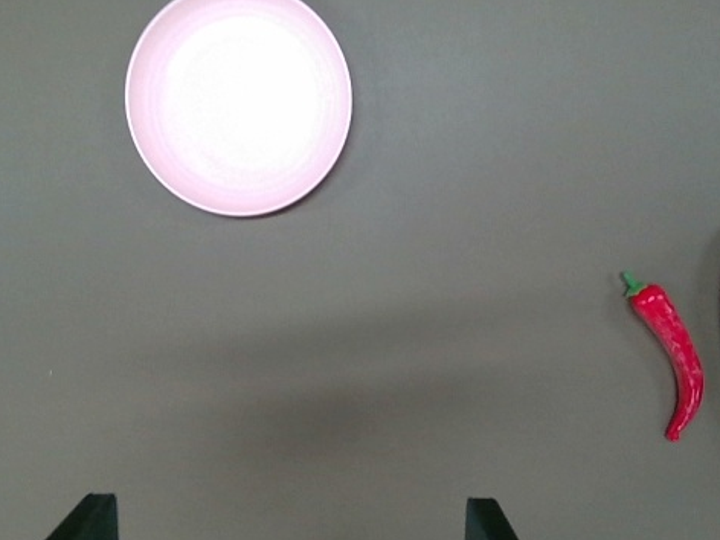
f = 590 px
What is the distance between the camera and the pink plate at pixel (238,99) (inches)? 20.8 inches.
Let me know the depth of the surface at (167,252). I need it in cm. 54.9 centimeters.
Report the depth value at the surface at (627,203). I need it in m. 0.553 meters.
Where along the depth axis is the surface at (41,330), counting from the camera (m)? 0.556 meters.
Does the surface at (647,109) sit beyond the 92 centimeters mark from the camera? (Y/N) N.
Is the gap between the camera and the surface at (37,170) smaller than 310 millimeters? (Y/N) N.
